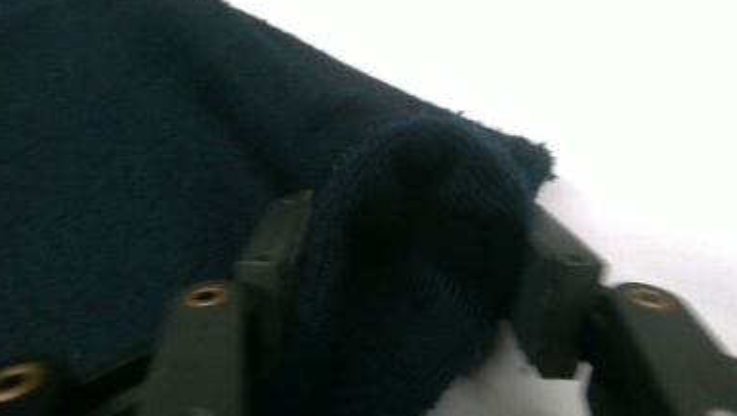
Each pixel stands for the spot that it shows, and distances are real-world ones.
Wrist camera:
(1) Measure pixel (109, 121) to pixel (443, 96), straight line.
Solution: 4.7 in
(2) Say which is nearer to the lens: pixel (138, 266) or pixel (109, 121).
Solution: pixel (138, 266)
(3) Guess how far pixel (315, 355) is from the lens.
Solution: 3.1 in
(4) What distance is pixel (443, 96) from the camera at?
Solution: 5.5 in
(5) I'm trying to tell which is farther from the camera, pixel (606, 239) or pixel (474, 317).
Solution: pixel (606, 239)
